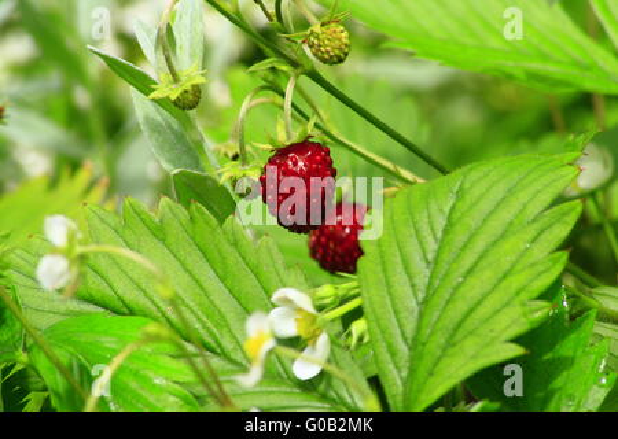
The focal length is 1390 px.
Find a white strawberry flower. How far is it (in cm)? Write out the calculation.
Location: (301, 327)
Opposite edges: (282, 288), (317, 373)
Span in the image = √((317 - 282)² + (373 - 288)²) = 92 px
Real span ≈ 1.3 cm
Depth = focal length · real span / span in the image = 1390 · 1.3 / 92 = 19.6 cm
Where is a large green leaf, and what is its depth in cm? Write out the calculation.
Location: (199, 287)
Opposite edges: (35, 240), (361, 372)
Span in the image = √((361 - 35)² + (372 - 240)²) = 352 px
Real span ≈ 5.3 cm
Depth = focal length · real span / span in the image = 1390 · 5.3 / 352 = 20.9 cm
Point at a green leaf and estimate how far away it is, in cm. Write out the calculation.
Location: (463, 272)
Opposite edges: (386, 395), (543, 157)
Span in the image = √((543 - 386)² + (395 - 157)²) = 285 px
Real span ≈ 4.0 cm
Depth = focal length · real span / span in the image = 1390 · 4.0 / 285 = 19.5 cm
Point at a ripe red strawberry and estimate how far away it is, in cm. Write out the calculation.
Location: (305, 195)
Opposite edges: (294, 231), (304, 140)
Span in the image = √((304 - 294)² + (231 - 140)²) = 92 px
Real span ≈ 1.5 cm
Depth = focal length · real span / span in the image = 1390 · 1.5 / 92 = 22.7 cm
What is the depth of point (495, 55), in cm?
26.8
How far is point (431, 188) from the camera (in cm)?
20.7
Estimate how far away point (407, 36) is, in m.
0.274
